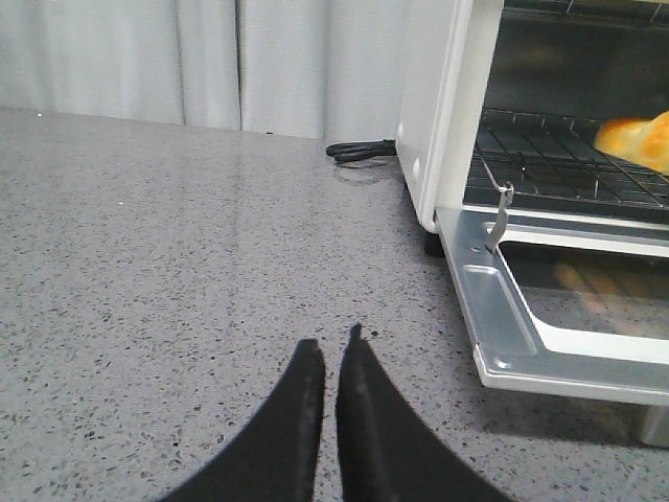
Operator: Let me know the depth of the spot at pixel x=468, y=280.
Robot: 264 mm.
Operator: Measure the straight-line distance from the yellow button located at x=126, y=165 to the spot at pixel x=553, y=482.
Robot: Not in view.
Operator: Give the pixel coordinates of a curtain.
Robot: x=208, y=64
